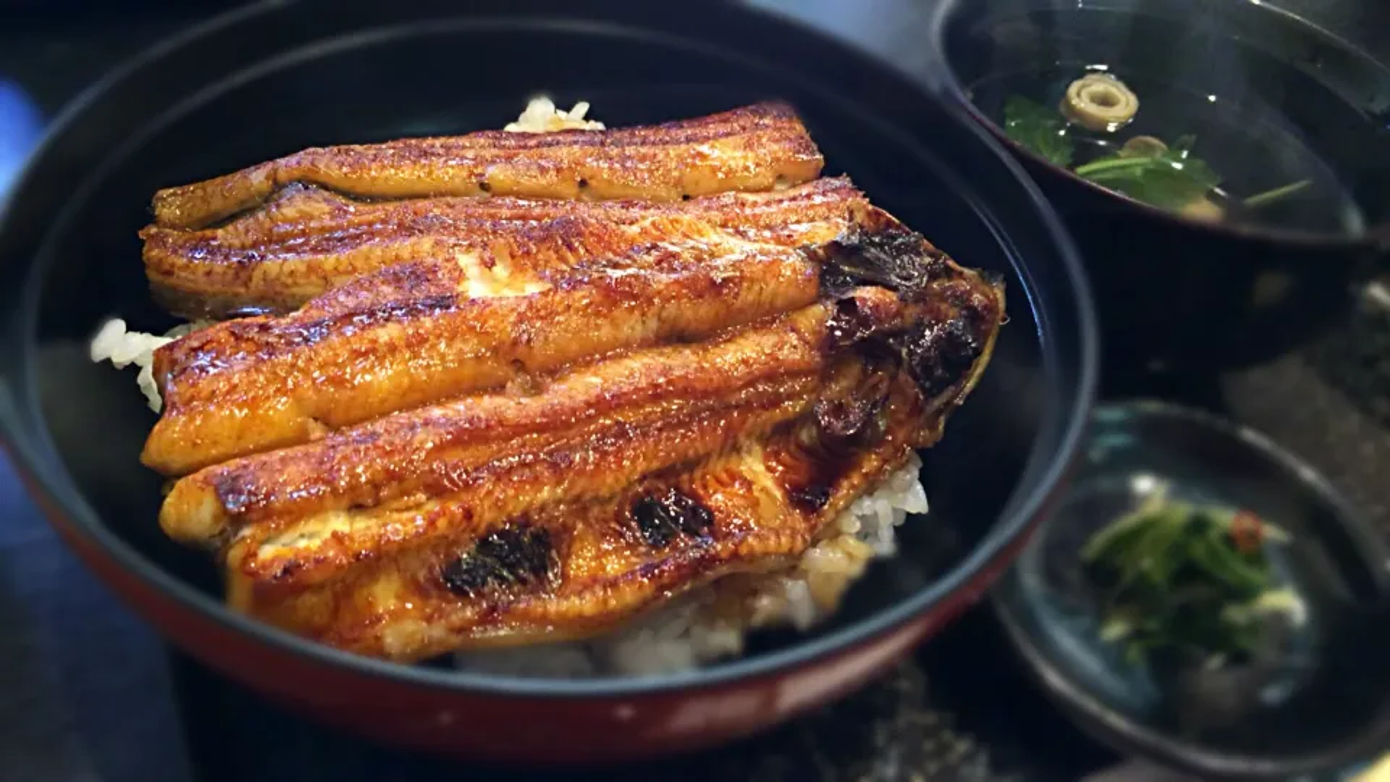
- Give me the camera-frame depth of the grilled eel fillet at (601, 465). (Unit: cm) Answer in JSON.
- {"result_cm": 17.5}
